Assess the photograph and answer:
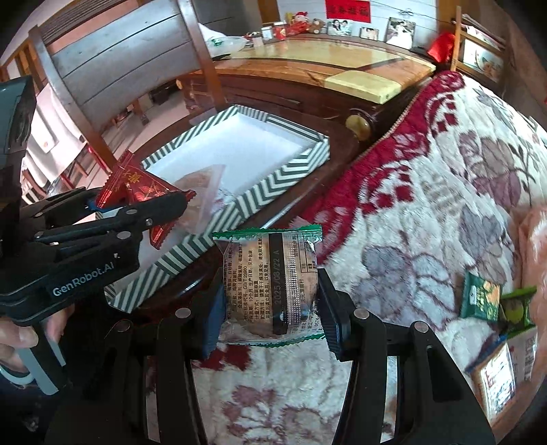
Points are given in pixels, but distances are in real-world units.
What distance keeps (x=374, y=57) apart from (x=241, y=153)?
804mm

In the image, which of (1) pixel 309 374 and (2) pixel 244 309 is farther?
(1) pixel 309 374

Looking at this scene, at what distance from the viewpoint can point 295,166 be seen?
23.4cm

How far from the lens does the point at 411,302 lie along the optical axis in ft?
0.524

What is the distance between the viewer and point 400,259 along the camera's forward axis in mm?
187

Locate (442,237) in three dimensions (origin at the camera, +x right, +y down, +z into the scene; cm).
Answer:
(20.4, 1.5, 18.9)

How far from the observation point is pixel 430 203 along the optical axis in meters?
0.216

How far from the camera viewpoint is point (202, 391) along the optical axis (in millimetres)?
146

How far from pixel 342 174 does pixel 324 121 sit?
0.121m

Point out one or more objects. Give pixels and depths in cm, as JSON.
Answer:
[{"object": "box", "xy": [267, 188], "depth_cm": 22.6}]

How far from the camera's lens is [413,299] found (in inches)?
6.36

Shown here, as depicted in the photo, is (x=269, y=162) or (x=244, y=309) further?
(x=269, y=162)

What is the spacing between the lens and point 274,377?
0.494ft

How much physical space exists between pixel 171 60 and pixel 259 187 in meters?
0.420

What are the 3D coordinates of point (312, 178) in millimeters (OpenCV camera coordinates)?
(53, -58, 261)

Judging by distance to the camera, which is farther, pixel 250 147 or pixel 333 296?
pixel 250 147

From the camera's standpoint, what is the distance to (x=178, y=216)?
0.135 metres

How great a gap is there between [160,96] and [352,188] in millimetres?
2568
